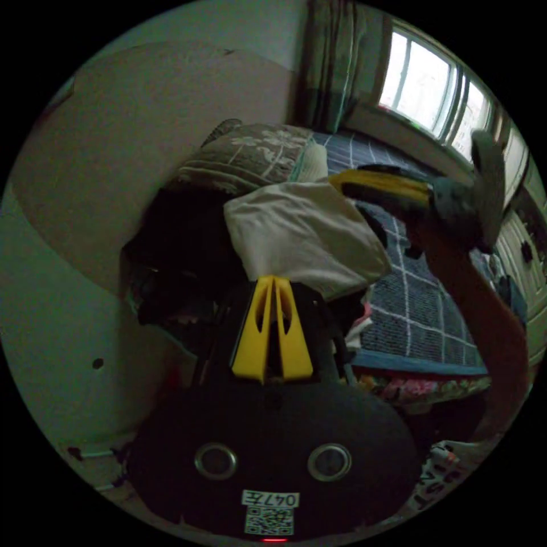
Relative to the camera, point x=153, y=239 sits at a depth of 14 inches.
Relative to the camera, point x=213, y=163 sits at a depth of 15 inches.
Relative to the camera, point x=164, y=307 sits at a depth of 13 inches.
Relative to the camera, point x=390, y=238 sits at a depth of 22 inches.
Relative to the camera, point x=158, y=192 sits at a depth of 16 inches.
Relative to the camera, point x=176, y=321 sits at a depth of 14 inches.
